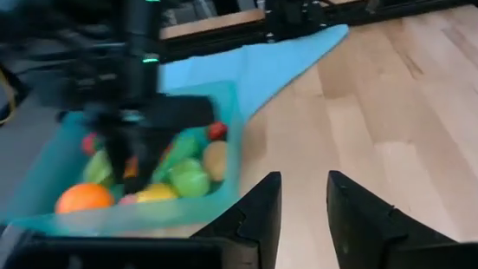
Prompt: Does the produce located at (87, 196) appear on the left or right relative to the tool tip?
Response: left

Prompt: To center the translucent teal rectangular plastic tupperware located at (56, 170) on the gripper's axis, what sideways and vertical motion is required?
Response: 307 millimeters left and 115 millimeters down

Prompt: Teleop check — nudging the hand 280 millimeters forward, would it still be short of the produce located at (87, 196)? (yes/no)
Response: no

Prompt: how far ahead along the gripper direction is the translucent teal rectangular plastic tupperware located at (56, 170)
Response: about 232 millimeters

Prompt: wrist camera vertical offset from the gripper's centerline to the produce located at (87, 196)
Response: 122 millimeters down

